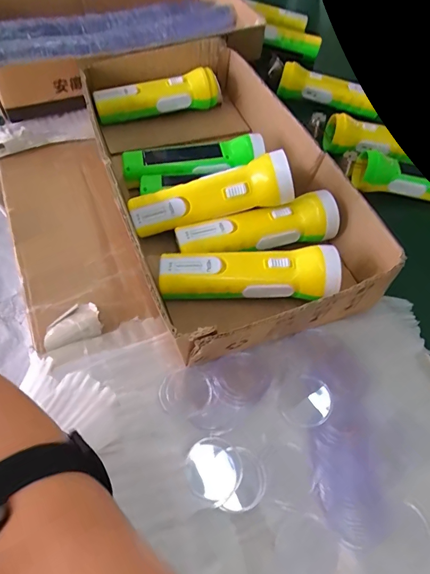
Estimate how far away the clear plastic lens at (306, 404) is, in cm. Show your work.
Endpoints: (279, 401), (332, 401)
Real span ≈ 4.5 cm
Span in pixels = 332 − 279 = 53 px
Focal length ≈ 390 px
Distance = focal length × real span ÷ span in pixels = 390 × 4.5 ÷ 53 = 33.1 cm
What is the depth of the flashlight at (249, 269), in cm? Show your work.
Endpoints: (158, 272), (341, 272)
Real span ≈ 17.2 cm
Span in pixels = 341 − 158 = 183 px
Distance = focal length × real span ÷ span in pixels = 390 × 17.2 ÷ 183 = 36.7 cm
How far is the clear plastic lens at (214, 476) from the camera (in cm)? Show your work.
Endpoints: (215, 437), (215, 507)
Real span ≈ 5.3 cm
Span in pixels = 507 − 437 = 70 px
Distance = focal length × real span ÷ span in pixels = 390 × 5.3 ÷ 70 = 29.5 cm
